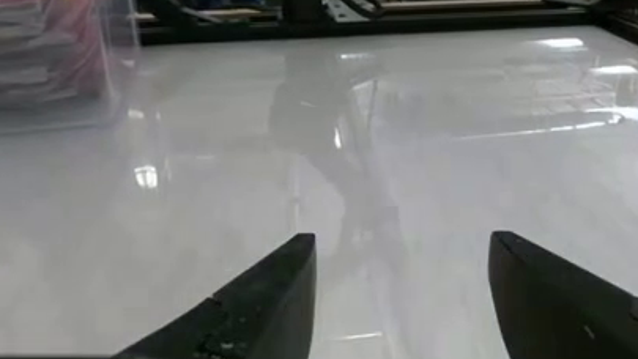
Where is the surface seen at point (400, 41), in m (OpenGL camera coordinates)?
(0.093, 0.155, -0.562)

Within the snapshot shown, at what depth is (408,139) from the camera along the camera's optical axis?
0.360 metres

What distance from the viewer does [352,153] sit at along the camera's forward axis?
345 mm

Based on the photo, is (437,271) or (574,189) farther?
(574,189)

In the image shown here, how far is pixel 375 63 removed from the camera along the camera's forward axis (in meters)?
0.502

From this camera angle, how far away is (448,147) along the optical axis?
34.8 centimetres

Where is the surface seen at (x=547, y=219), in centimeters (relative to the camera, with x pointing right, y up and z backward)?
(12.6, -2.2, -27.2)

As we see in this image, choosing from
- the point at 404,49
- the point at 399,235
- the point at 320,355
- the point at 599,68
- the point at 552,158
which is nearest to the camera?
the point at 320,355

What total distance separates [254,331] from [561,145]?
13.09 inches

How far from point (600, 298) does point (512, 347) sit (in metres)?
0.025

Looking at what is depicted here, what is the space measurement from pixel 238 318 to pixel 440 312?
0.550 ft

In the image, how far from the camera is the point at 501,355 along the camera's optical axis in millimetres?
198

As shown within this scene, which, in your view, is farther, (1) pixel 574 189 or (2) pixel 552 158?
(2) pixel 552 158

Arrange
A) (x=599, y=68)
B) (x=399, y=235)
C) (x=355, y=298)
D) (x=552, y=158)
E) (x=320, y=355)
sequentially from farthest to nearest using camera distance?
1. (x=599, y=68)
2. (x=552, y=158)
3. (x=399, y=235)
4. (x=355, y=298)
5. (x=320, y=355)

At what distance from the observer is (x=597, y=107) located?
393mm

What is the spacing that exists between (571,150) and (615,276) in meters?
0.128

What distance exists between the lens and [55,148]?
369 mm

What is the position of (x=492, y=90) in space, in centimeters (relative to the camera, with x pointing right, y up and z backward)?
(15.1, 7.8, -43.1)

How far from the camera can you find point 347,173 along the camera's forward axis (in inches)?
12.70

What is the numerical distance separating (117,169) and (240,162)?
80mm

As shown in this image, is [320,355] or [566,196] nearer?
[320,355]

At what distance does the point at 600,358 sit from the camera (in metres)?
0.064

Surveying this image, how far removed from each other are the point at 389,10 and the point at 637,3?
0.303 meters
